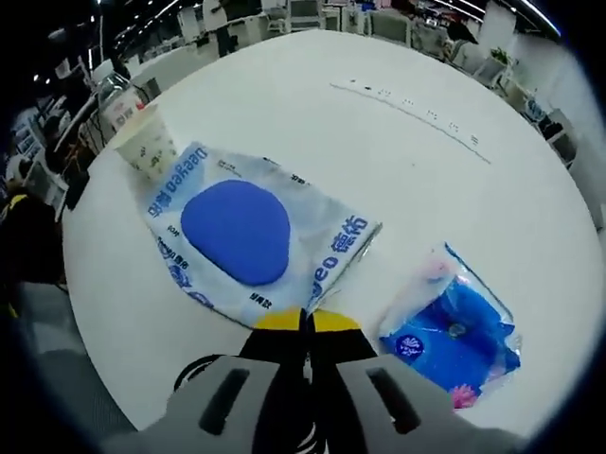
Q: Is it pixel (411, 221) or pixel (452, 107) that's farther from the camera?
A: pixel (452, 107)
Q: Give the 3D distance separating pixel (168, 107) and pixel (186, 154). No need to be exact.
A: about 280 mm
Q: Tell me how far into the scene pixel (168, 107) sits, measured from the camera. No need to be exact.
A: about 305 mm
